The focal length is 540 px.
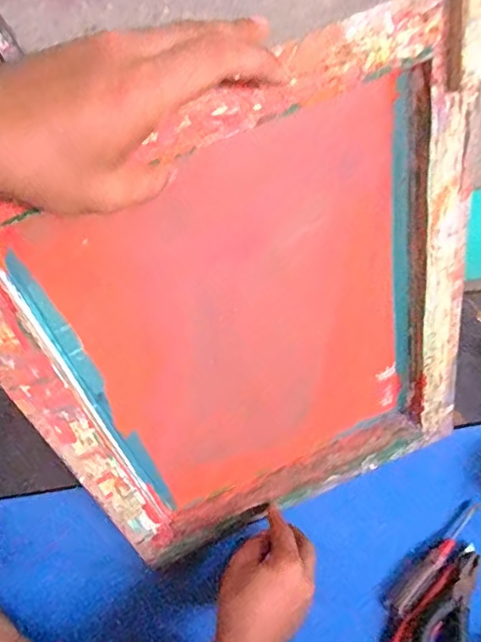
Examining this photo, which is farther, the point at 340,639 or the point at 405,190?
the point at 340,639

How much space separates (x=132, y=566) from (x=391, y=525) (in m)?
0.305

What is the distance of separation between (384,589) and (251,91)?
0.533 metres

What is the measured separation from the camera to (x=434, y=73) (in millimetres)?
347

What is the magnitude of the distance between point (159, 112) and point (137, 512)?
0.387 m

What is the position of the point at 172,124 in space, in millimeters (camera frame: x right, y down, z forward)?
(-39, -112, 313)

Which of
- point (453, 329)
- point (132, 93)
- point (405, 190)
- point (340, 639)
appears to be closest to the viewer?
point (132, 93)

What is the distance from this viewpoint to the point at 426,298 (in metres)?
0.473

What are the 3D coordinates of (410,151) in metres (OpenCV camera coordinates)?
(0.125, -0.125, 0.410)

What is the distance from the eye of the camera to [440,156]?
38.8 cm

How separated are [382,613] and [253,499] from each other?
182 millimetres

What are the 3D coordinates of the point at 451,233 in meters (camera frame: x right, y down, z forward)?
(0.168, -0.069, 0.439)

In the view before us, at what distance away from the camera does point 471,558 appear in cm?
59.7

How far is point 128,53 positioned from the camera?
0.853 feet

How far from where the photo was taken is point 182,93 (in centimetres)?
26.7

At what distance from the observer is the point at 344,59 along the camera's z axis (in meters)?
0.324

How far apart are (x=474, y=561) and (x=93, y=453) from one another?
0.434 m

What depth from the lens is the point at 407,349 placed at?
54.8 centimetres

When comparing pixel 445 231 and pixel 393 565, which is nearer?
pixel 445 231

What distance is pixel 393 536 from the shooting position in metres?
0.634

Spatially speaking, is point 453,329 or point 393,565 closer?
point 453,329

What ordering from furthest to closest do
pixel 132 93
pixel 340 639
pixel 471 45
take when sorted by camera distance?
pixel 340 639
pixel 471 45
pixel 132 93

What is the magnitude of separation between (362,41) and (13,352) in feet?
0.967
